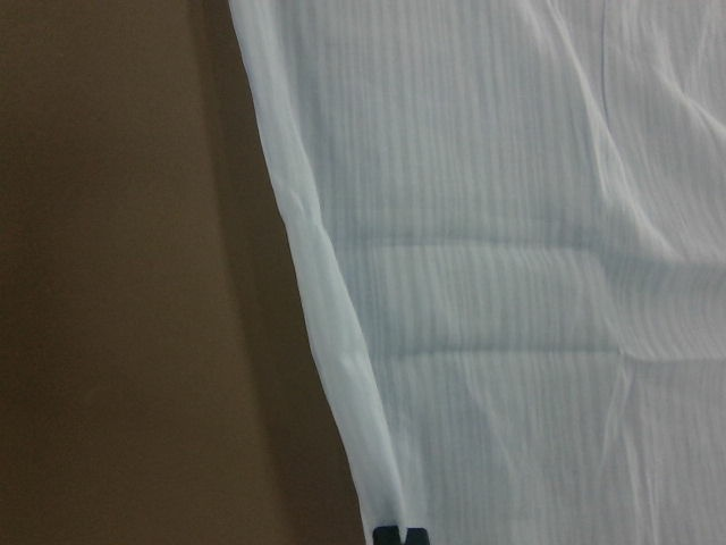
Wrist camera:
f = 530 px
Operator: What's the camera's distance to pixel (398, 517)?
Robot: 157 millimetres
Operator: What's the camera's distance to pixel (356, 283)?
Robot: 192 millimetres
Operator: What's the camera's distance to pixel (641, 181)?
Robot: 215 millimetres
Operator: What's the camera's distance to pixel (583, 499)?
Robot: 192 millimetres
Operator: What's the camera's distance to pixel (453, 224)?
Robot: 201 millimetres
